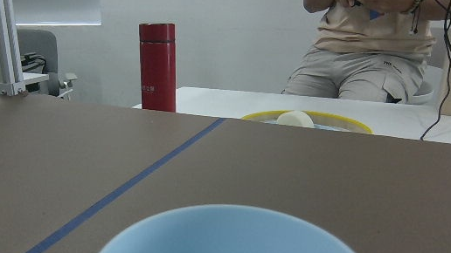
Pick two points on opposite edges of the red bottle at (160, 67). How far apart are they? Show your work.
Actual span ≈ 6.1 cm
Opposite edges: (141, 67), (175, 67)
Span in the image = 175 - 141 = 34 px
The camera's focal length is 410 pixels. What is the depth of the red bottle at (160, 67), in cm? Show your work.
Distance from the camera = focal length · actual span / span in the image = 410 · 6.1 / 34 = 73.6 cm
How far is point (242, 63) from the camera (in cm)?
247.2
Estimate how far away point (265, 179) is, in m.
0.380
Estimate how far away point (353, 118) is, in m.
0.967
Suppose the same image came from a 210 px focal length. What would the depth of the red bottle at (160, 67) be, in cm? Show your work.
Distance from the camera = focal length · actual span / span in the image = 210 · 6.1 / 34 = 37.7 cm
